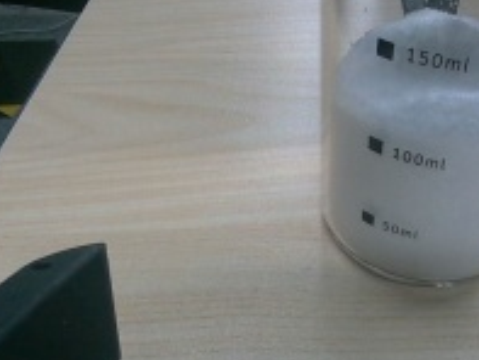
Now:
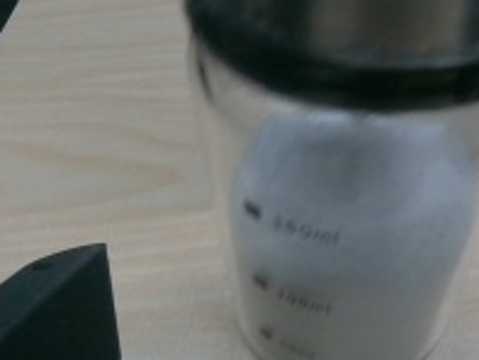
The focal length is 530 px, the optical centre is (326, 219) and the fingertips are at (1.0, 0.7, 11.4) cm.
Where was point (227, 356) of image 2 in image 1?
[318, 261]
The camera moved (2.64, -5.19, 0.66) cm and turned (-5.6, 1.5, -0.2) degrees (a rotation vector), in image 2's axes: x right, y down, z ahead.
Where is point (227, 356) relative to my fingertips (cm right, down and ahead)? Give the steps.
Same point in image 1: (318, 261)
Lens distortion: small
With the camera's turn undone = (318, 261) rotated by (5.6, -1.5, 0.2) degrees = (304, 209)
Disparity in y = 209 - 356 = -147 px
Pixels from centre = 209 - 219 = -10 px
Depth = (focal length · move down - pixels from centre · move ahead) / disparity = (530 · (-5.19) - (-10) · 0.66) / (-147) = (-2750.7 - (-6.6)) / (-147) = -2744.1 / (-147) = 18.7 cm
Right of the camera = (x - centre x) · depth / focal length = (227 - 326) · 18.7 / 530 = -3.5 cm
Down from the camera = (y - centre y) · depth / focal length = (356 - 219) · 18.7 / 530 = 4.8 cm
From the fingertips = (right, down, depth) - fingertips = (-3.5, 4.8, 18.7) - (1.0, 0.7, 11.4) = (-4.5, 4.1, 7.3) cm
Between the fingers? no
